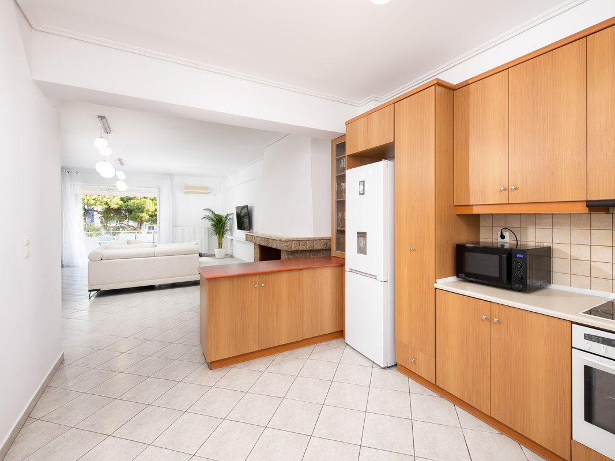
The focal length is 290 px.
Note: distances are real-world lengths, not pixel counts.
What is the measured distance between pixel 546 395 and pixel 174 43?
3.38 metres

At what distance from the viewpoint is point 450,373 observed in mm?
2043

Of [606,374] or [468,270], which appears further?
[468,270]

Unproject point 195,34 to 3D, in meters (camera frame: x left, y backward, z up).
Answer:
(0.83, -2.24, 1.46)

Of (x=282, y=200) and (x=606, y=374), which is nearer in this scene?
(x=606, y=374)

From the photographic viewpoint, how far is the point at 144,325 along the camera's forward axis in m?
3.76

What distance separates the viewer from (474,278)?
2.07 meters

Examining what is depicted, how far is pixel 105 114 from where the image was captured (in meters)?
4.14

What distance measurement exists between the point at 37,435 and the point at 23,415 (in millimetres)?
196

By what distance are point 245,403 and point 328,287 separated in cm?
137

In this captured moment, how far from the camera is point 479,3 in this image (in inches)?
72.1

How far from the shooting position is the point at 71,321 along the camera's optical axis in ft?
12.9

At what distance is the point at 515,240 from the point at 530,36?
1450 millimetres

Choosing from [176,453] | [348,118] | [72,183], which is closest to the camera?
[176,453]

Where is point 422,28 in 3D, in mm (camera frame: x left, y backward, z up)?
(-831, -2093, 1456)

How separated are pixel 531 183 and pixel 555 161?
0.17 metres

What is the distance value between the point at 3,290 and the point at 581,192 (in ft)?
10.6

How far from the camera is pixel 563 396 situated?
1.44m

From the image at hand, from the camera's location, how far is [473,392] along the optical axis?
6.18 ft

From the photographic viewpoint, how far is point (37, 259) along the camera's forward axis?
2.23 m

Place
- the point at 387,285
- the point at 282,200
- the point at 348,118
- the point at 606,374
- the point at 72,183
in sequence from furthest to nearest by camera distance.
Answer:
the point at 72,183, the point at 282,200, the point at 348,118, the point at 387,285, the point at 606,374

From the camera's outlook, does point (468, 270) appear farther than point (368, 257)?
No

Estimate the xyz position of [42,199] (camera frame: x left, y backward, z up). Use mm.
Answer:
(2027, -2353, 240)
